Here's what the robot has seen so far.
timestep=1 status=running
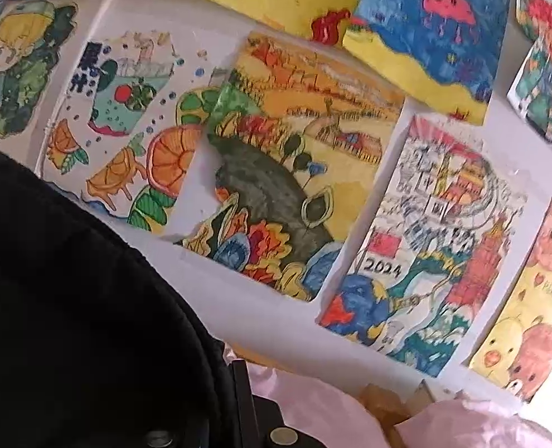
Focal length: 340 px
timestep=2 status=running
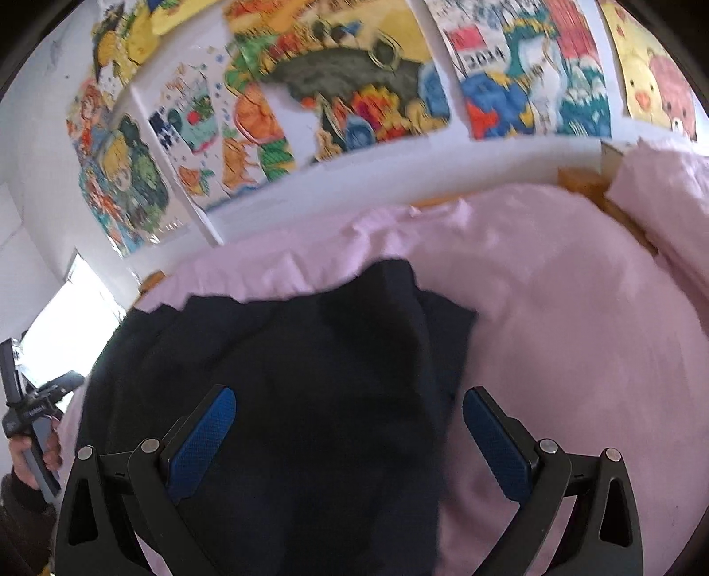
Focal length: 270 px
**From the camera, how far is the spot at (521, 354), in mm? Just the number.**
154

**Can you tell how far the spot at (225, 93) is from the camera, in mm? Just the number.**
300

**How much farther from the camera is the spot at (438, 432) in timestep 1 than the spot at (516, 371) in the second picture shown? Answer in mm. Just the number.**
184

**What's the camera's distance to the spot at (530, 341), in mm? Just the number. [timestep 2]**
153

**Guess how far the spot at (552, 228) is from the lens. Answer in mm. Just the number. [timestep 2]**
184

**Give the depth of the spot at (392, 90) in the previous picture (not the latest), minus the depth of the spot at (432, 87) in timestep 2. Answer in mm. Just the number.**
204

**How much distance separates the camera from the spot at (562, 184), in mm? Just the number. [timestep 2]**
251

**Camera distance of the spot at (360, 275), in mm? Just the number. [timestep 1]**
492

